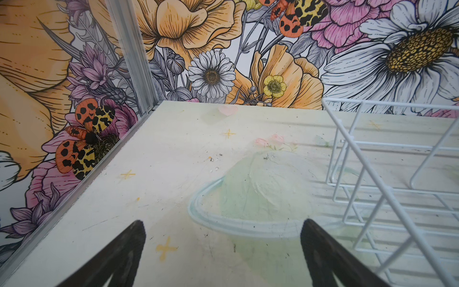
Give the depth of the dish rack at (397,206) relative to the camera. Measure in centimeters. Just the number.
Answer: 9.7
